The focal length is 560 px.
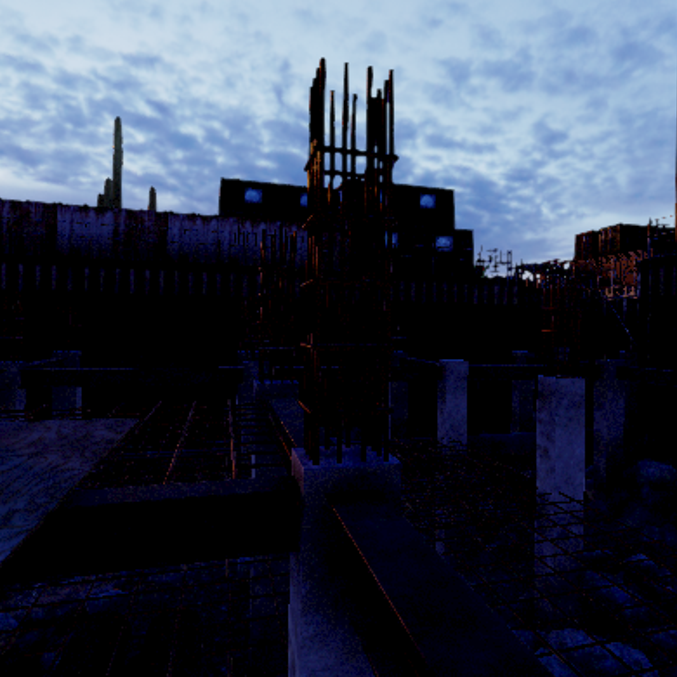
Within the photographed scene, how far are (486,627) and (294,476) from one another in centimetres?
209

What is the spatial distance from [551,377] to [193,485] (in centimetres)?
743

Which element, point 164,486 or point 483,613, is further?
point 164,486

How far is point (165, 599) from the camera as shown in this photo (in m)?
11.2

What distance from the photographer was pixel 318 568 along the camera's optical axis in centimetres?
339

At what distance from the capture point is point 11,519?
2942 mm

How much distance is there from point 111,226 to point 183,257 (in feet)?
9.53

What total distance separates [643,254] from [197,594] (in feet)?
104

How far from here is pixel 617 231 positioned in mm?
36641

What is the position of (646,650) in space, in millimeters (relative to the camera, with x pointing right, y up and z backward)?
(4932, -4962, -8343)

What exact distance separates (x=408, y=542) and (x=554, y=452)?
7574 millimetres

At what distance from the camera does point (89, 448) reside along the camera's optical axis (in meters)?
4.53

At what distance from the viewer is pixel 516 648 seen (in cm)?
169

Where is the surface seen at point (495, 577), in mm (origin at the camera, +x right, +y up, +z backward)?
(3585, -5333, -12179)

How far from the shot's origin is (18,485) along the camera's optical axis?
11.7 feet

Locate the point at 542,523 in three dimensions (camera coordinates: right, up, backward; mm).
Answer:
(3707, -3316, -9620)

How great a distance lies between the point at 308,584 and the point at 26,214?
24.2 meters

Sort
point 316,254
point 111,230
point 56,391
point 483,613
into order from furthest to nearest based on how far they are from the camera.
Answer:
point 111,230 → point 56,391 → point 316,254 → point 483,613

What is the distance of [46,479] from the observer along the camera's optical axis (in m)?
3.66

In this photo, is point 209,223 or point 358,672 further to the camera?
point 209,223

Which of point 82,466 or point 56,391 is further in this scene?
point 56,391

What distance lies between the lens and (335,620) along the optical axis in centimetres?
341

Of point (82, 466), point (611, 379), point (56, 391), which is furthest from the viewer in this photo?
point (56, 391)
